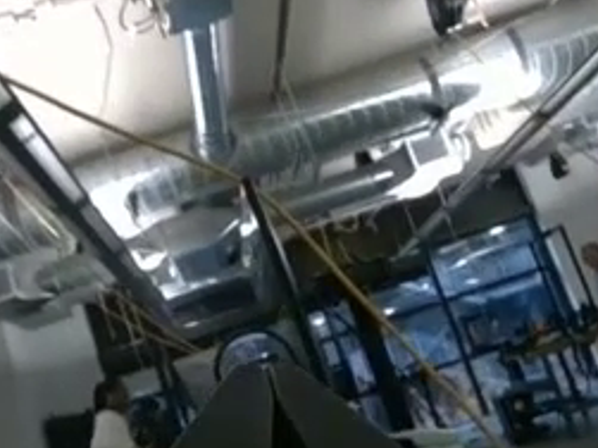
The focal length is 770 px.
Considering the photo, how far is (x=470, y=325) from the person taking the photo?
579.4 cm

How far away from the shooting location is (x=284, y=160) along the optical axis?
18.255 feet

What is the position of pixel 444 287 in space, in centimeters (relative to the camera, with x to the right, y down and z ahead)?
(106.3, 47.9, 591.1)

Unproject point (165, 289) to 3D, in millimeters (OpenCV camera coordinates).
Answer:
(-1037, 506, 5846)

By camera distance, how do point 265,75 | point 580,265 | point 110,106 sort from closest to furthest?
point 110,106
point 265,75
point 580,265

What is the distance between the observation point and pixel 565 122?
6077 millimetres

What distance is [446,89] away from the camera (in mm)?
5348

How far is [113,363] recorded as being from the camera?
17.709ft

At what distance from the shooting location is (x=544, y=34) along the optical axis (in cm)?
511.8

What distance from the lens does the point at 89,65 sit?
3.900 m

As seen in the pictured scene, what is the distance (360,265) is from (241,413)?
599.5cm

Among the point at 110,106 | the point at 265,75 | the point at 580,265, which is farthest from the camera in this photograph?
the point at 580,265

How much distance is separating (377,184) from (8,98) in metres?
3.936

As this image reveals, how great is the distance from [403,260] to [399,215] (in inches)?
15.01

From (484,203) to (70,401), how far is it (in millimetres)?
3435

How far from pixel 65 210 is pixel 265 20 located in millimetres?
1582

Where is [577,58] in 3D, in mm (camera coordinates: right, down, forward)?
(1790, -1071, 5319)

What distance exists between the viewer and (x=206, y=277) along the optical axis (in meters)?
5.954

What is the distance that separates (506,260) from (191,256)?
236.1 centimetres

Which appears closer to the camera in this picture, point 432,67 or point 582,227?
point 432,67

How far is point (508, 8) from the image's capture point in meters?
5.155

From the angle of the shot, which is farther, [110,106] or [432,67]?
[432,67]

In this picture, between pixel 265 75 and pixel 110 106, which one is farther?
pixel 265 75
